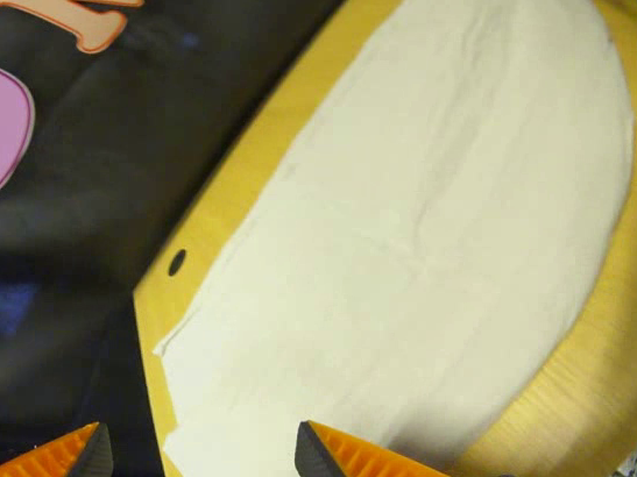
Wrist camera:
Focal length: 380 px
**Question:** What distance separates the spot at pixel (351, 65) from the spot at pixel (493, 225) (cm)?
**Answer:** About 38.4 centimetres.

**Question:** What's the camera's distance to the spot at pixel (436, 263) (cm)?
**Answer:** About 20.9 centimetres.

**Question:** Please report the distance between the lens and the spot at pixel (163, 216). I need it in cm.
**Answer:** About 63.9 centimetres.

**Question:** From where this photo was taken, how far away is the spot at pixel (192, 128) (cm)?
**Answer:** About 60.7 centimetres.

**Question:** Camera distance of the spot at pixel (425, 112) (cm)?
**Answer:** About 28.9 centimetres.

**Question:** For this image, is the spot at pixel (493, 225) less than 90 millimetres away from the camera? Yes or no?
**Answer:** No.

